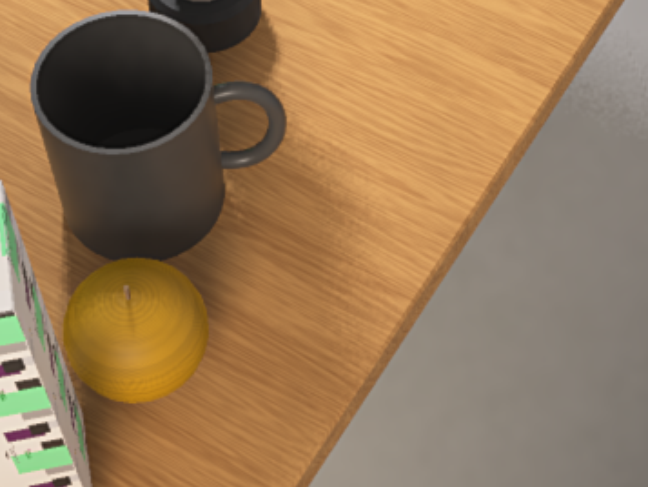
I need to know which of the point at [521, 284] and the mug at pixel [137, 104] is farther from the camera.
The point at [521, 284], it's more distant.

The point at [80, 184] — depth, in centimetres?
Depth: 72.2 cm.

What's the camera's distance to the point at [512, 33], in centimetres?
Roughly 86.3 cm.

